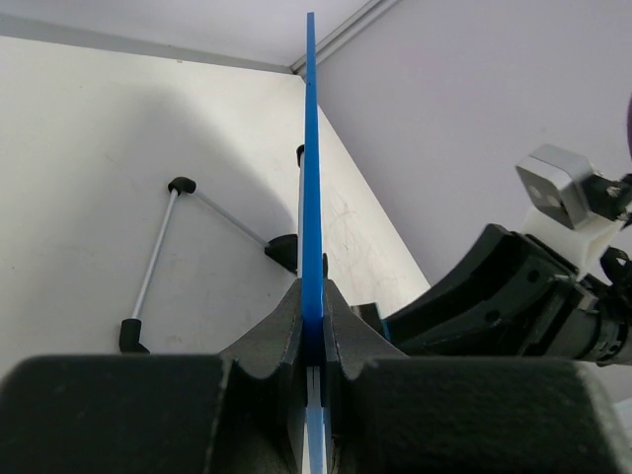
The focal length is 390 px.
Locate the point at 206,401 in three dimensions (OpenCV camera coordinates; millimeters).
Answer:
(-9, 13, 32)

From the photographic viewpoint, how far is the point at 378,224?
73.4 centimetres

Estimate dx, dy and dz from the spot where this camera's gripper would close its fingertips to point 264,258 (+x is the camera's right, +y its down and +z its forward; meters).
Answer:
(-0.050, -0.003, 0.219)

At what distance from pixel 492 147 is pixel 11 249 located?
30.80 inches

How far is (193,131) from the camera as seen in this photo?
1.211ft

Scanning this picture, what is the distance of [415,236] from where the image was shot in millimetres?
868

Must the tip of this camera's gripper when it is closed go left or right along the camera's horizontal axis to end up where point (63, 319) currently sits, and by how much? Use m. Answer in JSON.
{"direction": "left", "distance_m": 0.127}

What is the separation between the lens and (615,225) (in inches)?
8.65

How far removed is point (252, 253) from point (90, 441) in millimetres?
330

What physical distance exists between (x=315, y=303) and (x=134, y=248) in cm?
18.7

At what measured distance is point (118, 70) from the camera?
1.051ft

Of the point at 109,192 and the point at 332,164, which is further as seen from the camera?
the point at 332,164

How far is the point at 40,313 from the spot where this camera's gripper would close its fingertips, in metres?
0.140

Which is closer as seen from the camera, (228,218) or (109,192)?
(109,192)

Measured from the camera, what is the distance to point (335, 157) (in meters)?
0.705

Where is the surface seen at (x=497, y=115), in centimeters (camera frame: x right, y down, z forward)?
(34.5, -24.6, 74.0)

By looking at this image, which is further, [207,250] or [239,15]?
[239,15]

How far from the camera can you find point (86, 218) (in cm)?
23.1

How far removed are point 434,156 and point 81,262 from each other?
0.716 metres

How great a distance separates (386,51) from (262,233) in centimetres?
55.1

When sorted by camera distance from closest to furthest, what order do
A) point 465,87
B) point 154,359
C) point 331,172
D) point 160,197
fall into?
point 154,359 → point 160,197 → point 331,172 → point 465,87

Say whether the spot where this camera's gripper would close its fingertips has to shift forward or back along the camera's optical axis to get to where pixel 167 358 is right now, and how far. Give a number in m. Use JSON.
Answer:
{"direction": "back", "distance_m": 0.115}

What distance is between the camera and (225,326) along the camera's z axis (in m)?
0.286

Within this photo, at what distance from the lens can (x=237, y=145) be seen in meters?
0.427

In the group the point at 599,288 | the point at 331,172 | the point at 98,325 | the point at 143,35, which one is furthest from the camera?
the point at 331,172

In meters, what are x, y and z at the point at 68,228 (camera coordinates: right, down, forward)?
(-0.142, -0.008, 0.219)

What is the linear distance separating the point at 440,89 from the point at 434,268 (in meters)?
0.381
